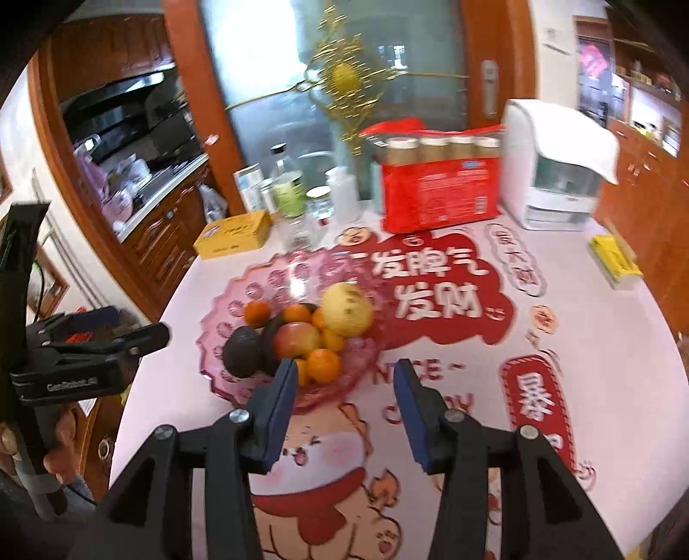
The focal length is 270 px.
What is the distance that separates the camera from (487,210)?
1.682ft

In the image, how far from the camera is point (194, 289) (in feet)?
1.731

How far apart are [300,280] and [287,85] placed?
19.03 inches

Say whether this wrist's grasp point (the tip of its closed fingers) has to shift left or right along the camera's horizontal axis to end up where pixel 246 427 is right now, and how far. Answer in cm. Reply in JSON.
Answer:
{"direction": "left", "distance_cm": 3.3}

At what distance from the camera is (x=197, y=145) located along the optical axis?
155.8cm

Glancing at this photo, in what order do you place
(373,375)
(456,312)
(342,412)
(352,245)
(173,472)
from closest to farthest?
(173,472) < (342,412) < (373,375) < (456,312) < (352,245)

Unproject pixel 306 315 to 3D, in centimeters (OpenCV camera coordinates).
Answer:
(-5.4, 2.7, 36.7)

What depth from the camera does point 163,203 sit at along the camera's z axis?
1.222m

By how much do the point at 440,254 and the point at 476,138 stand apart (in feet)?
0.875

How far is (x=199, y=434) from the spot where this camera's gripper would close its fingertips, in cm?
7.9

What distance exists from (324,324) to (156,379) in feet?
1.116

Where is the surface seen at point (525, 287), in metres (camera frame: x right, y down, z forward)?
(0.321, -0.017, 0.392)

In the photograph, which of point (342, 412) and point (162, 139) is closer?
point (342, 412)

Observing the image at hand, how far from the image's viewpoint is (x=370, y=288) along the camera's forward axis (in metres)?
0.363

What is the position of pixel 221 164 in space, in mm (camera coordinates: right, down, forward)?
(-335, -355, 587)

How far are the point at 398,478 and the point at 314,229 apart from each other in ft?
1.652

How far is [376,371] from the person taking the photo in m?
0.344

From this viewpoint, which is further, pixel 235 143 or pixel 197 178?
pixel 197 178

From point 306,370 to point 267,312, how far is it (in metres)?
0.126

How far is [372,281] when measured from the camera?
1.201ft

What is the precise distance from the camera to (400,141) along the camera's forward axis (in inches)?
16.13

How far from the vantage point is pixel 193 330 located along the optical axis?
0.445 meters

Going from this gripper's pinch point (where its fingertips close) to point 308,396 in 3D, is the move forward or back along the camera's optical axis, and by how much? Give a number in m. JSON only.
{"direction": "forward", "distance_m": 0.159}

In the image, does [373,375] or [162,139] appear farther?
[162,139]

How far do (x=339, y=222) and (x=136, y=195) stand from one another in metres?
1.272

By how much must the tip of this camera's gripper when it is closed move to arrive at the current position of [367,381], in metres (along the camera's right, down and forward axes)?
(0.027, 0.075, 0.208)

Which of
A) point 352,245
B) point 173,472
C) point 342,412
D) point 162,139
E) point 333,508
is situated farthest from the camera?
point 162,139
